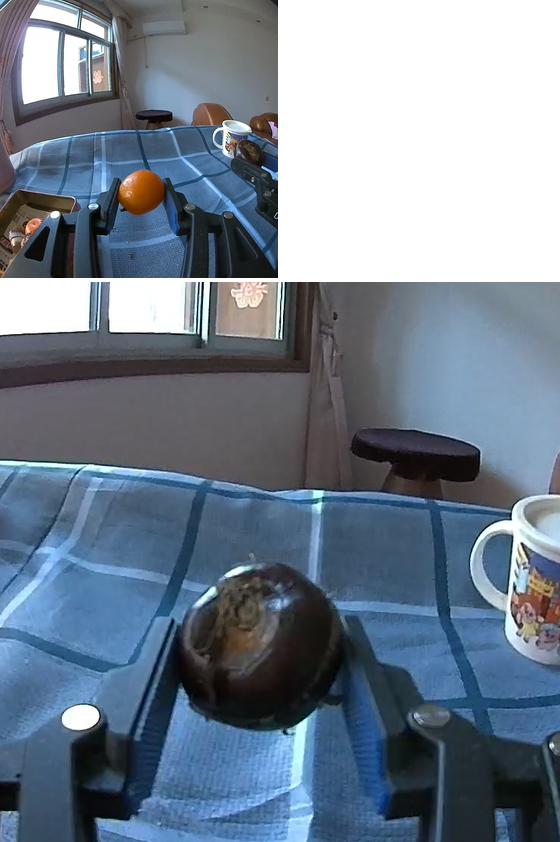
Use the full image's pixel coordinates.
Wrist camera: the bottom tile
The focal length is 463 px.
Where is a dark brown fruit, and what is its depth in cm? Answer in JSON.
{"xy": [260, 645], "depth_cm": 9.8}
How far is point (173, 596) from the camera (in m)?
0.34
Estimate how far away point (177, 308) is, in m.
1.76
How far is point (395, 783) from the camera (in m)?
0.06
